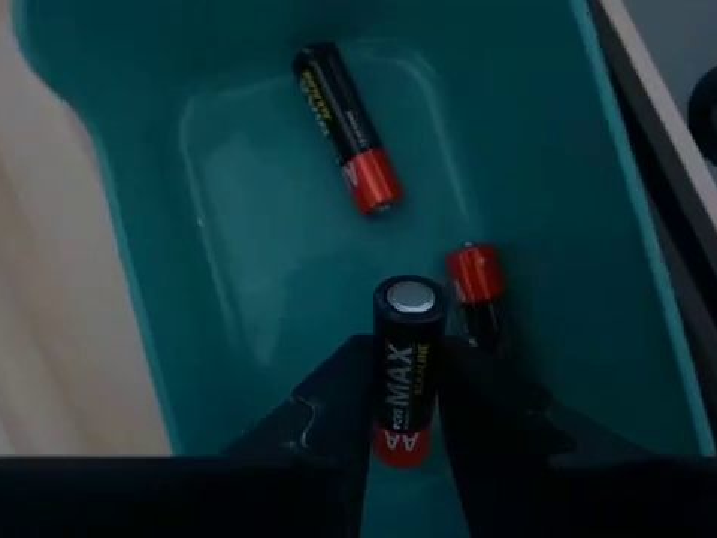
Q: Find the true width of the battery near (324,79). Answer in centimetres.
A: My estimate is 1.3 cm.
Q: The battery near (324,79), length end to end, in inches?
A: Probably 2.0 in.
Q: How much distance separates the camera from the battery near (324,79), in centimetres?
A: 13.6 cm.
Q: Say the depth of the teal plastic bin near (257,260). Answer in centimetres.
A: I'd estimate 14.4 cm.
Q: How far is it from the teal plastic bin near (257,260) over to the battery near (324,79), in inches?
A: roughly 2.2 in
